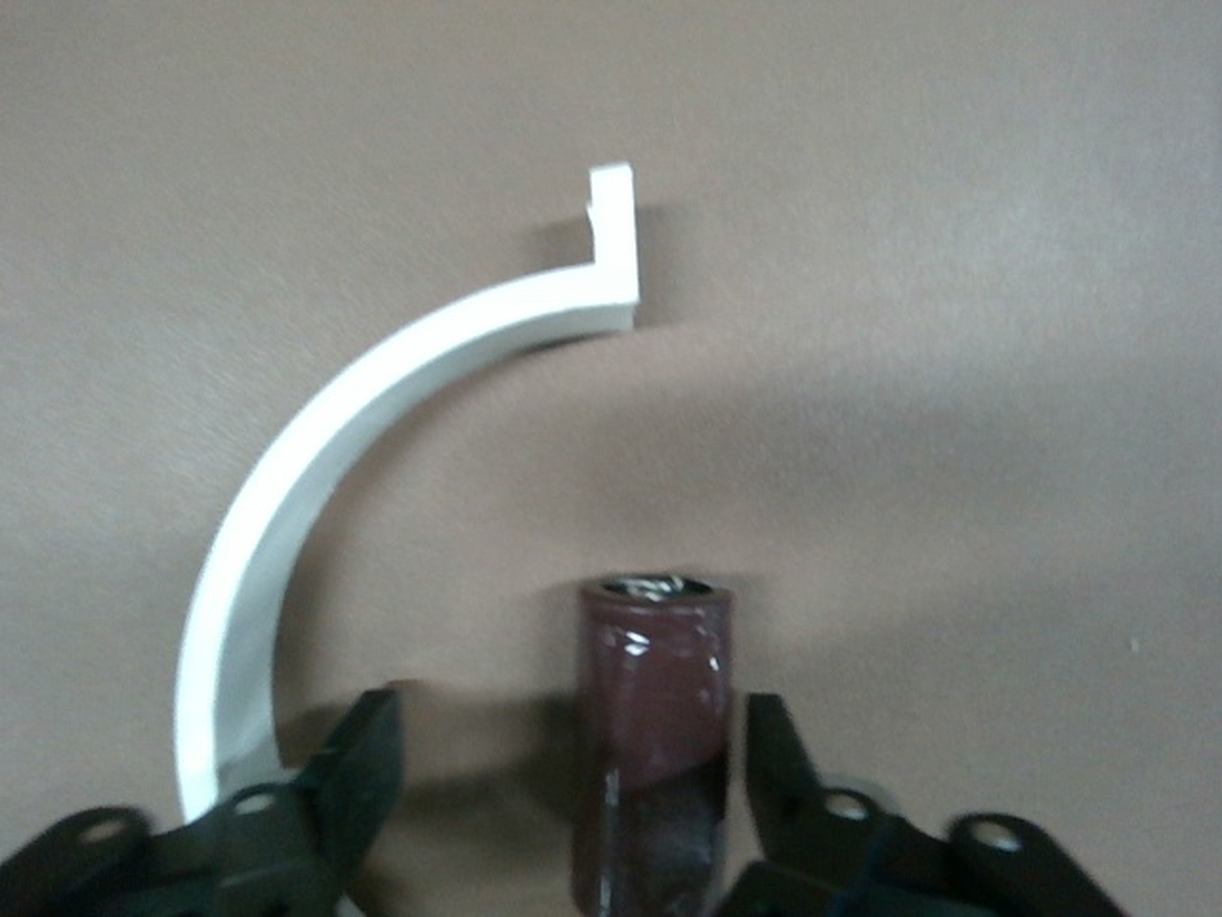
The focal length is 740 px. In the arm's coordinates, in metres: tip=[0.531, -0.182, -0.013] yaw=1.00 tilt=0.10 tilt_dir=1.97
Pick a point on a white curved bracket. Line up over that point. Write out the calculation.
White curved bracket: pixel (287, 516)
Going straight down, the gripper lands at: (570, 746)
Error right in the image ≈ -0.050 m
Error up in the image ≈ 0.054 m
Image right, in the arm's axes = (cos(yaw), sin(yaw)) = (cos(1.00), sin(1.00)) = (0.540, 0.841)
Image up, in the arm's axes = (-sin(yaw), cos(yaw)) = (-0.841, 0.540)
Move = error right × image right + error up × image up = -0.050 × (0.540, 0.841) + 0.054 × (-0.841, 0.540) = (-0.072, -0.013) m
Target = tip + move = (0.531, -0.182) + (-0.072, -0.013) = (0.459, -0.195) m
Distance to move = √((-0.072)² + (-0.013)²) = 0.073 m
Lined up before the move (within 0.02 m)? 0.073 ≥ 0.02, so no
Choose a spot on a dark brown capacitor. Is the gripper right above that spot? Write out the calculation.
Dark brown capacitor: pixel (655, 736)
Going straight down, the gripper lands at: (570, 746)
Error right in the image ≈ 0.016 m
Error up in the image ≈ 0.015 m
Image right, in the arm's axes = (cos(yaw), sin(yaw)) = (cos(1.00), sin(1.00)) = (0.540, 0.841)
Image up, in the arm's axes = (-sin(yaw), cos(yaw)) = (-0.841, 0.540)
Move = error right × image right + error up × image up = 0.016 × (0.540, 0.841) + 0.015 × (-0.841, 0.540) = (-0.004, 0.022) m
Target = tip + move = (0.531, -0.182) + (-0.004, 0.022) = (0.527, -0.160) m
Distance to move = √((-0.004)² + 0.022²) = 0.022 m
Lined up (within 0.02 m)? 0.022 ≥ 0.02, so no
